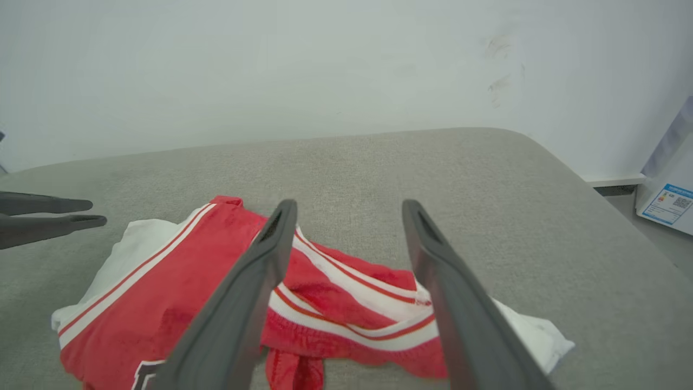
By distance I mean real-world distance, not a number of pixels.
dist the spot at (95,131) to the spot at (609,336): 1018 millimeters
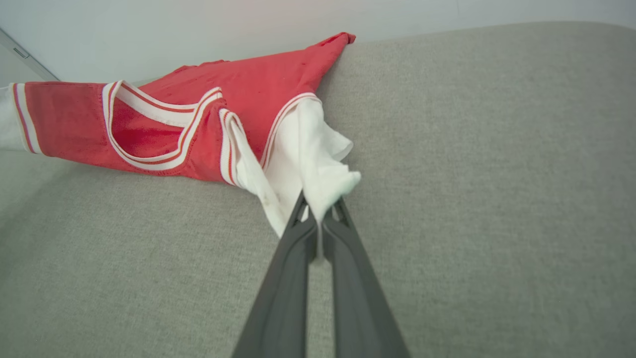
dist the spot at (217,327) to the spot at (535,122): 282 millimeters
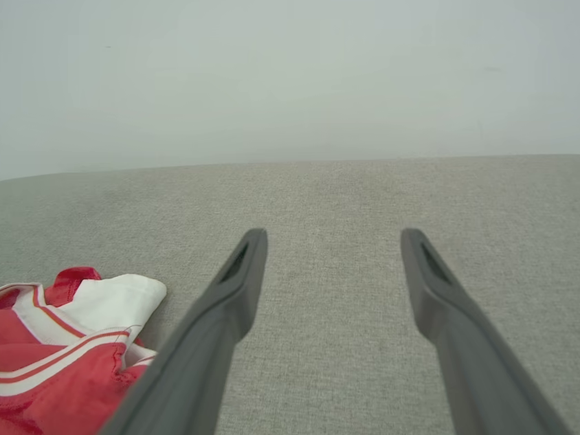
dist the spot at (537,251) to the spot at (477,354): 264 millimeters
